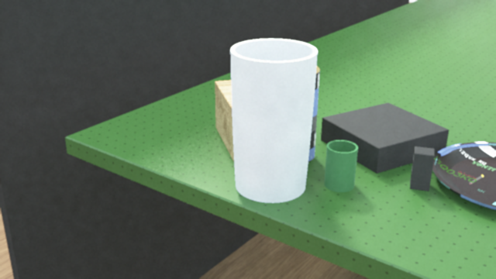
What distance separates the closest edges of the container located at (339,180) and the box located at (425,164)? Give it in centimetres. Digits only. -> 7.0
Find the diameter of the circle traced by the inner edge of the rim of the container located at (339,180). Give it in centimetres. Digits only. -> 3.4
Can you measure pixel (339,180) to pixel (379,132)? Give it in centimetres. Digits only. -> 12.6
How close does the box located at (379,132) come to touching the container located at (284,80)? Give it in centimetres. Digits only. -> 9.3
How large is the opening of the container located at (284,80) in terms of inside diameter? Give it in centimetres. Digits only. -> 9.1
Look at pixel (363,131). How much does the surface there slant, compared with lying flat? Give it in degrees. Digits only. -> 0
